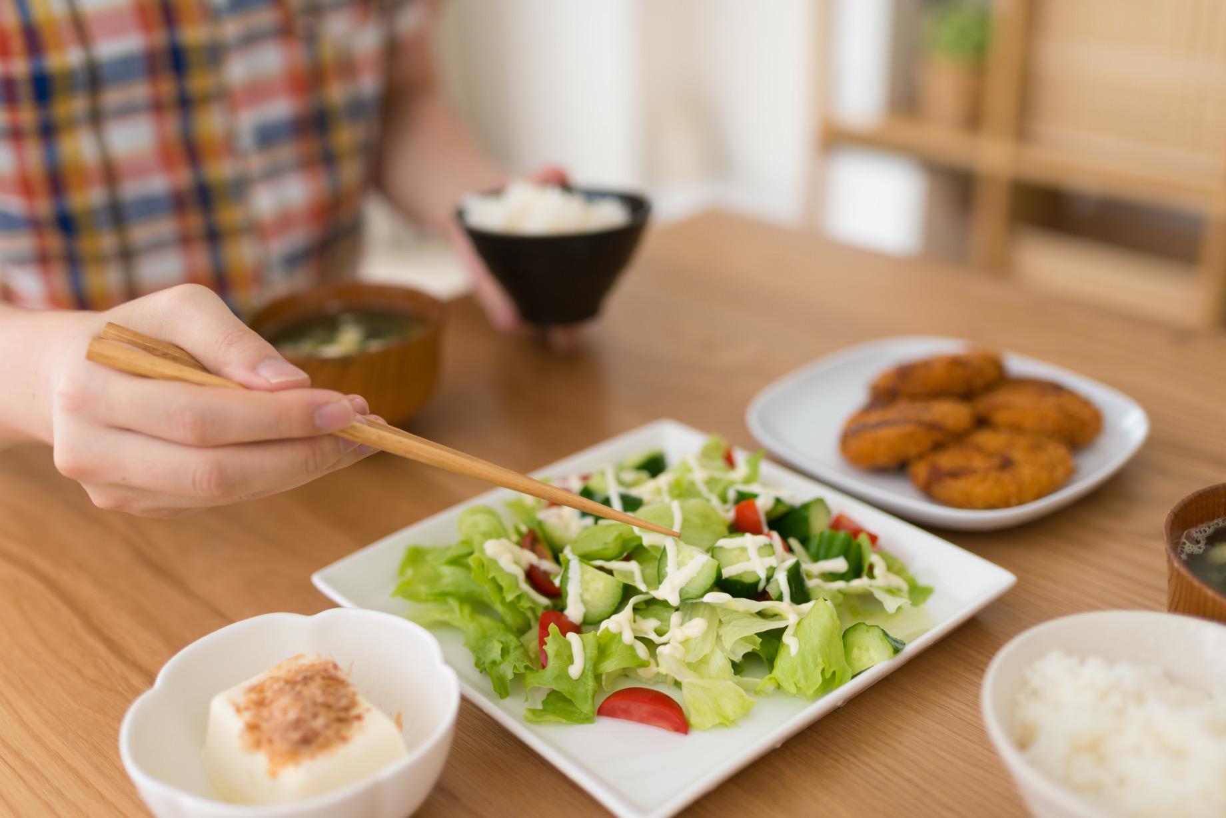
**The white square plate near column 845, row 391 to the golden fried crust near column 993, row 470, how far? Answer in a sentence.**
That's roughly 0.137 m.

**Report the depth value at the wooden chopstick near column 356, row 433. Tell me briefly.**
0.640 m or so.

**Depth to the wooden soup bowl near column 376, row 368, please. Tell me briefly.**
0.822 m or so.

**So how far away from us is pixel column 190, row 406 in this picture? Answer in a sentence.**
It's 0.625 m away.

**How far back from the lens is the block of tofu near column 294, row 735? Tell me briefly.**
Close to 0.588 m.

